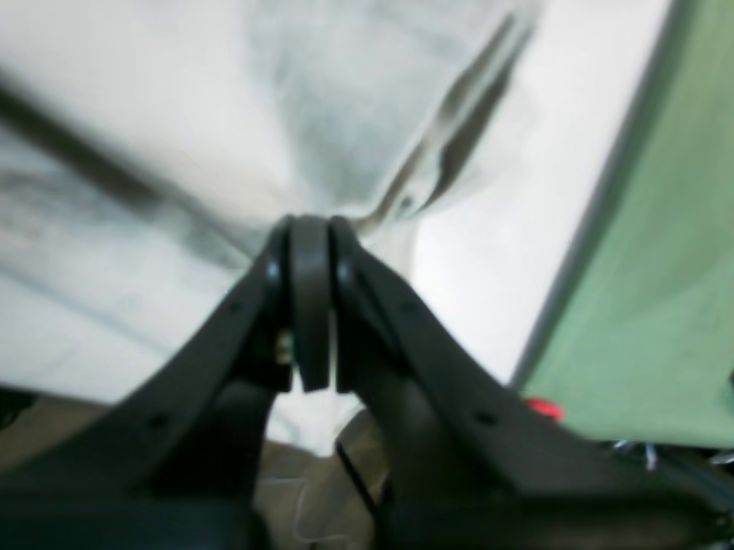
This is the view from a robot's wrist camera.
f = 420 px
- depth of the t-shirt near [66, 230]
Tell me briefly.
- Somewhere near 13.8 centimeters.
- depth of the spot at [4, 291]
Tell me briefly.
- Somewhere near 13.5 centimeters.
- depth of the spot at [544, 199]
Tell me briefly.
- Somewhere near 22.7 centimeters.
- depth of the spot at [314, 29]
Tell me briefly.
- Somewhere near 15.1 centimeters.
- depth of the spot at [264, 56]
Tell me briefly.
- Somewhere near 13.9 centimeters.
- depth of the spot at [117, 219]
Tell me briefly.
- Somewhere near 14.3 centimeters.
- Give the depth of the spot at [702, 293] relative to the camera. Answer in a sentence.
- I'd say 30.3 centimeters.
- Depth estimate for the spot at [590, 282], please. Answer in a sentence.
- It's roughly 25.2 centimeters from the lens.
